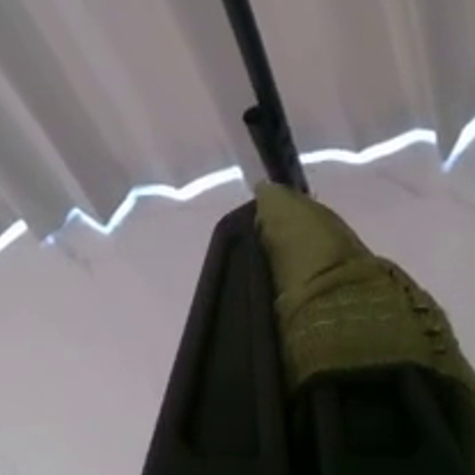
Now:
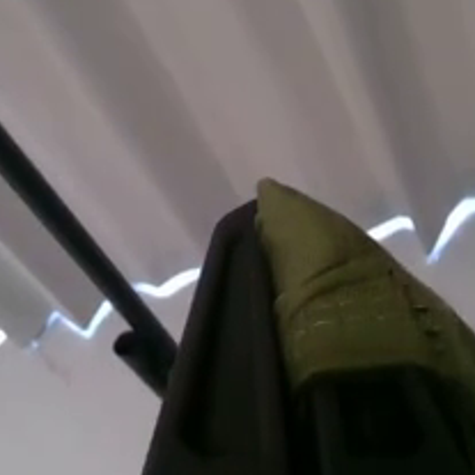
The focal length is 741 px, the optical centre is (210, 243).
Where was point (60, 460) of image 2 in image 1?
[83, 336]
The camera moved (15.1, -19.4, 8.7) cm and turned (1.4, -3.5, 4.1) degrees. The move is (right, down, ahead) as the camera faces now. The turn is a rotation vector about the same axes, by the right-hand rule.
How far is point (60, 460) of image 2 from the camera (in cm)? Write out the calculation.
Match in image 1: (83, 336)
Lens distortion: small
With the camera's turn undone = (83, 336) rotated by (-1.4, 3.5, -4.1) degrees = (136, 361)
Shift in y = 361 - 460 = -99 px
Pixels from centre = 361 - 243 = 118 px
Depth = (focal length · move down - pixels from centre · move ahead) / shift = (741 · (-19.4) - 118 · 8.7) / (-99) = (-14375.4 - 1026.6) / (-99) = -15402 / (-99) = 155.6 cm
